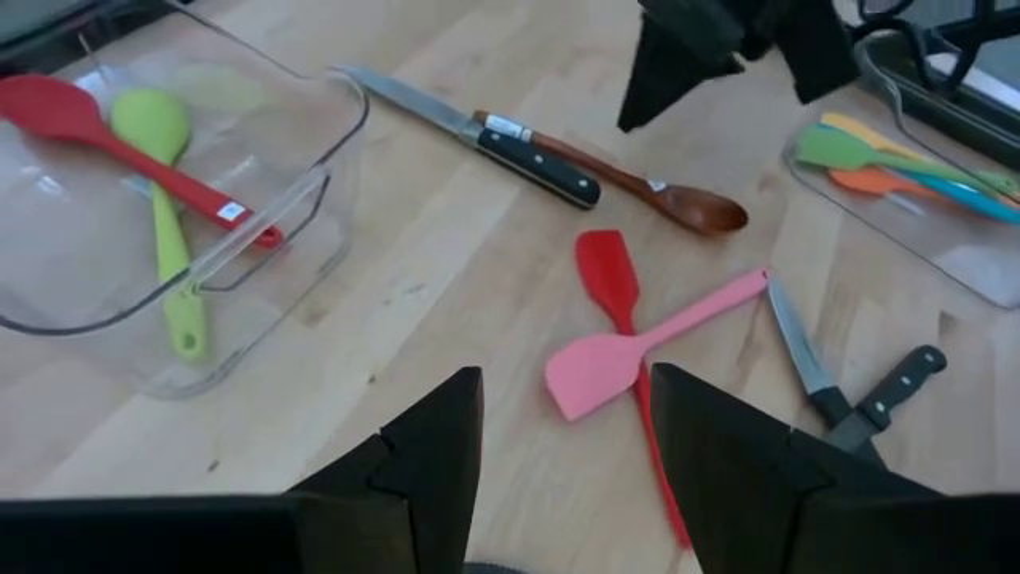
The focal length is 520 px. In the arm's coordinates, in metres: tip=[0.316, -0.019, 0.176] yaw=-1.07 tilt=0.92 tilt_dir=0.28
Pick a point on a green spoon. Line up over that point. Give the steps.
Green spoon: at (150, 125)
Spot straight below the gripper: (440, 508)
Gap right in the picture ≈ -0.196 m
Gap up in the picture ≈ 0.213 m
Picture right, in the arm's axes = (cos(yaw), sin(yaw)) = (cos(-1.07), sin(-1.07)) = (0.480, -0.877)
Picture up, in the arm's axes = (-sin(yaw), cos(yaw)) = (0.877, 0.480)
Move = gap right × picture right + gap up × picture up = -0.196 × (0.480, -0.877) + 0.213 × (0.877, 0.480) = (0.093, 0.274) m
Goal = tip + move = (0.316, -0.019) + (0.093, 0.274) = (0.409, 0.255) m
Length of the move = √(0.093² + 0.274²) = 0.289 m
Lined up already (within 0.02 m)? 0.289 ≥ 0.02, so no
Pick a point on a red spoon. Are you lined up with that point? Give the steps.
Red spoon: at (48, 106)
Spot straight below the gripper: (440, 508)
Gap right in the picture ≈ -0.249 m
Gap up in the picture ≈ 0.212 m
Picture right, in the arm's axes = (cos(yaw), sin(yaw)) = (cos(-1.07), sin(-1.07)) = (0.480, -0.877)
Picture up, in the arm's axes = (-sin(yaw), cos(yaw)) = (0.877, 0.480)
Move = gap right × picture right + gap up × picture up = -0.249 × (0.480, -0.877) + 0.212 × (0.877, 0.480) = (0.066, 0.320) m
Goal = tip + move = (0.316, -0.019) + (0.066, 0.320) = (0.382, 0.301) m
Length of the move = √(0.066² + 0.320²) = 0.327 m
Lined up (within 0.02 m)? 0.327 ≥ 0.02, so no
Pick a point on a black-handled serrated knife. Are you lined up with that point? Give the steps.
Black-handled serrated knife: at (515, 153)
Spot straight below the gripper: (440, 508)
Gap right in the picture ≈ 0.036 m
Gap up in the picture ≈ 0.236 m
Picture right, in the arm's axes = (cos(yaw), sin(yaw)) = (cos(-1.07), sin(-1.07)) = (0.480, -0.877)
Picture up, in the arm's axes = (-sin(yaw), cos(yaw)) = (0.877, 0.480)
Move = gap right × picture right + gap up × picture up = 0.036 × (0.480, -0.877) + 0.236 × (0.877, 0.480) = (0.224, 0.082) m
Goal = tip + move = (0.316, -0.019) + (0.224, 0.082) = (0.540, 0.063) m
Length of the move = √(0.224² + 0.082²) = 0.239 m
Lined up (within 0.02 m)? 0.239 ≥ 0.02, so no
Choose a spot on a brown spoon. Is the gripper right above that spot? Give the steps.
Brown spoon: at (706, 212)
Spot straight below the gripper: (440, 508)
Gap right in the picture ≈ 0.183 m
Gap up in the picture ≈ 0.210 m
Picture right, in the arm's axes = (cos(yaw), sin(yaw)) = (cos(-1.07), sin(-1.07)) = (0.480, -0.877)
Picture up, in the arm's axes = (-sin(yaw), cos(yaw)) = (0.877, 0.480)
Move = gap right × picture right + gap up × picture up = 0.183 × (0.480, -0.877) + 0.210 × (0.877, 0.480) = (0.272, -0.060) m
Goal = tip + move = (0.316, -0.019) + (0.272, -0.060) = (0.588, -0.079) m
Length of the move = √(0.272² + (-0.060)²) = 0.279 m
Lined up (within 0.02 m)? 0.279 ≥ 0.02, so no
